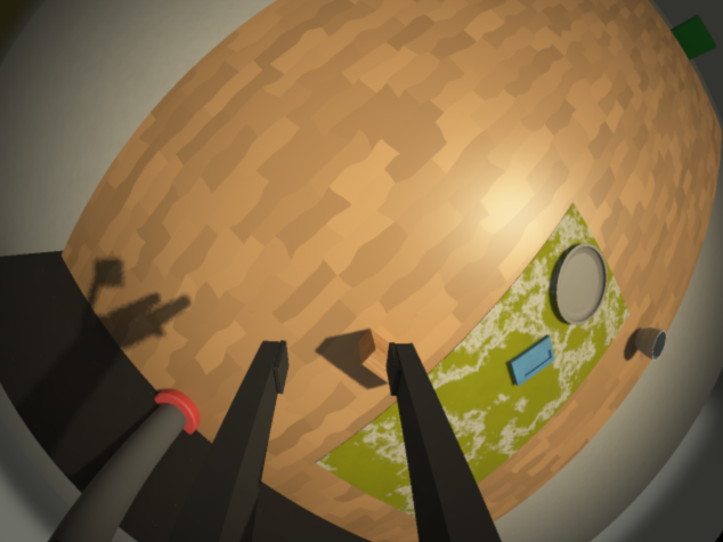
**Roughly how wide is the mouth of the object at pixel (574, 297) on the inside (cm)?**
13.0 cm

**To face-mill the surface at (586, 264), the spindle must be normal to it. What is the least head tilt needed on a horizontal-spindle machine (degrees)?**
90°

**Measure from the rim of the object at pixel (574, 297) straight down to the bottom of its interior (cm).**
0.9 cm

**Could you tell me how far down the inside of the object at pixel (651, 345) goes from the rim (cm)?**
5.8 cm

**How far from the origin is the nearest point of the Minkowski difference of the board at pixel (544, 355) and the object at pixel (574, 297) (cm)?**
3.8 cm

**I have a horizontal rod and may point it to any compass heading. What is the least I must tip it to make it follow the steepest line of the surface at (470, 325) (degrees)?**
3°

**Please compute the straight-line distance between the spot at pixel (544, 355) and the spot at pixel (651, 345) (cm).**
30.7 cm

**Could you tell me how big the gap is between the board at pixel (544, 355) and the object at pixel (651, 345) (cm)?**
27.9 cm

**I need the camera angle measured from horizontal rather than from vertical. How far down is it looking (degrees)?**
82°

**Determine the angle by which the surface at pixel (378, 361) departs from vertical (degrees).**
89°

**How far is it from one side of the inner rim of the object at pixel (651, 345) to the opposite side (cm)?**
6.3 cm

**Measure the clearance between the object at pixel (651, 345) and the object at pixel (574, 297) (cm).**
19.8 cm

